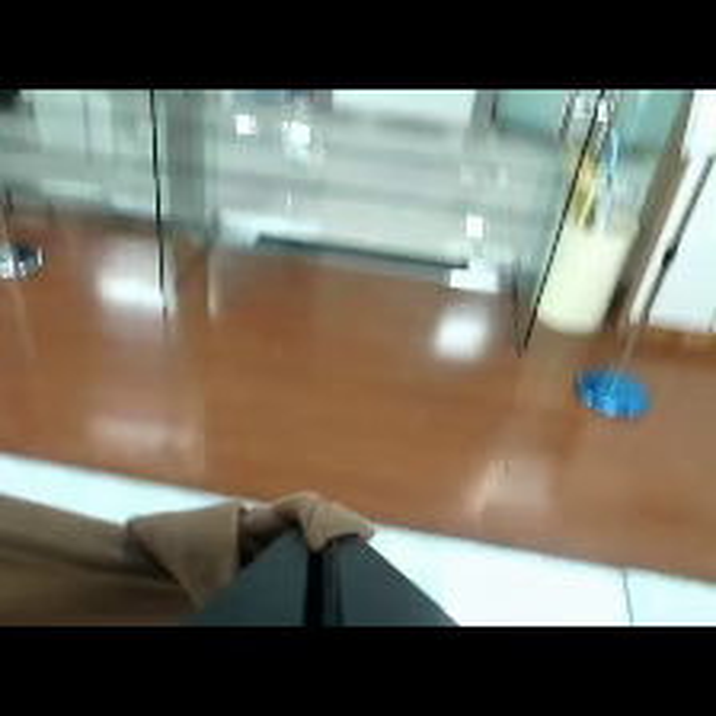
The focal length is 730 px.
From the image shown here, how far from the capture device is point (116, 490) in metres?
0.967

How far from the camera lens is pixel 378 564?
0.520 feet

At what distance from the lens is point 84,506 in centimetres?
94.1

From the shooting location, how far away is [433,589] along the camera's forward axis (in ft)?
2.884

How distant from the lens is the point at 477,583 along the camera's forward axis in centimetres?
89.2

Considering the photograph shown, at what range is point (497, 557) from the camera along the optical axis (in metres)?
0.928

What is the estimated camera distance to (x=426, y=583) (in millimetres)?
885

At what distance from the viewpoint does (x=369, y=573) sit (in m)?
0.157

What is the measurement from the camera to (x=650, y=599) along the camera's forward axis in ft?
2.978
